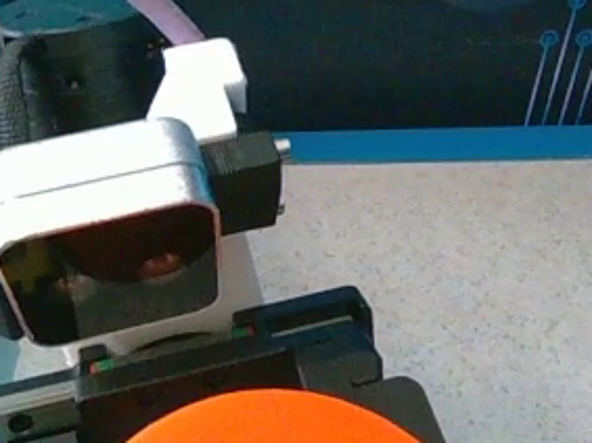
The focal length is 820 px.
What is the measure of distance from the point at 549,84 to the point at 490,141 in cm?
8.1

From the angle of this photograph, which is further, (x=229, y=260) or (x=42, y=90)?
(x=42, y=90)

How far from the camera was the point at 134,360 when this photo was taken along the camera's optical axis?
19.5cm

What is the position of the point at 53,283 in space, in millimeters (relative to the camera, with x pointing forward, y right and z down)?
(152, -46, 12)

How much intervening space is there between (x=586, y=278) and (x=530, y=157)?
197mm

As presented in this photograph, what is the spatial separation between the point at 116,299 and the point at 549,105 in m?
0.76

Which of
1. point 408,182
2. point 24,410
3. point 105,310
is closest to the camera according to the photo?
point 105,310

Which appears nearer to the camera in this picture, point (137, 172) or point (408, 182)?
point (137, 172)

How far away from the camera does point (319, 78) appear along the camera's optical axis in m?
0.79

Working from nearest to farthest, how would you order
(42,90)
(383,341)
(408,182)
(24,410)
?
1. (24,410)
2. (42,90)
3. (383,341)
4. (408,182)

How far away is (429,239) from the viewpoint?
678 millimetres

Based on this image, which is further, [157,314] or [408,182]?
[408,182]

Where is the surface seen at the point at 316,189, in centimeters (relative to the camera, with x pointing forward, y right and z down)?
(72.2, 1.7, -2.9)

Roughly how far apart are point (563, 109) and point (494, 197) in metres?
0.19

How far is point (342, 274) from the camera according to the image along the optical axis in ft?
2.07

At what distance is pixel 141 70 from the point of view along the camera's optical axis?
0.23m

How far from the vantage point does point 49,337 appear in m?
0.17

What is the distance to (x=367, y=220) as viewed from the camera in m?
0.69

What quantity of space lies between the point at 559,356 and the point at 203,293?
46.2cm

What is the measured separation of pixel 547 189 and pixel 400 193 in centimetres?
13.4

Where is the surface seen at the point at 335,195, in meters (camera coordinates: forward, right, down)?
(0.719, 0.033, -0.023)

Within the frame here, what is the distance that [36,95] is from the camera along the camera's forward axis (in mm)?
230

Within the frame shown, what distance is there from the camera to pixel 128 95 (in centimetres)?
23.6
